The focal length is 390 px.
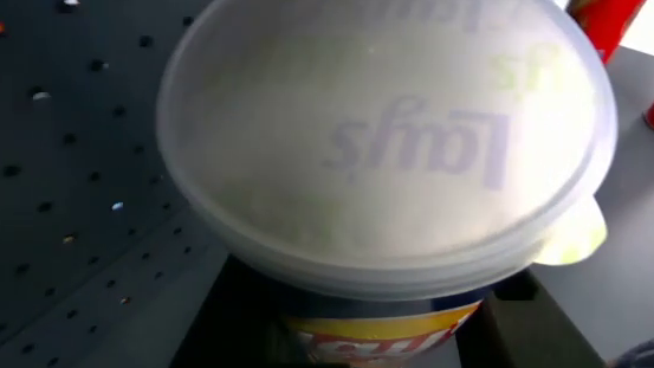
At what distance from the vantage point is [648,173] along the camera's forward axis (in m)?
0.34

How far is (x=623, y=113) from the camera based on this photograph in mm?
401

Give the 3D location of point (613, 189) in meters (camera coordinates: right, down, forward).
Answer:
(0.246, 0.005, 0.324)

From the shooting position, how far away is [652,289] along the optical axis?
25.7 centimetres

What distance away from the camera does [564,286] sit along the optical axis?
263 millimetres

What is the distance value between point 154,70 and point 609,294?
1.047 ft

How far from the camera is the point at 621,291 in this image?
0.842 ft

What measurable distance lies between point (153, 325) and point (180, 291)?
2.8 cm

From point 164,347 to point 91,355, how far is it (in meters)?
0.05

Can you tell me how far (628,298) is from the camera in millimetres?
253

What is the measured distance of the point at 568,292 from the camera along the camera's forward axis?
25.9 centimetres

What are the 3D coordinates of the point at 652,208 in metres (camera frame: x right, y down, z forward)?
(0.266, 0.020, 0.307)

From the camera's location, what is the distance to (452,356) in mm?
233

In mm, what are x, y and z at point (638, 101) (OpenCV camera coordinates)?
(339, -90, 414)

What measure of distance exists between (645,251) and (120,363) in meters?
0.38

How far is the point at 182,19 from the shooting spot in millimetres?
208
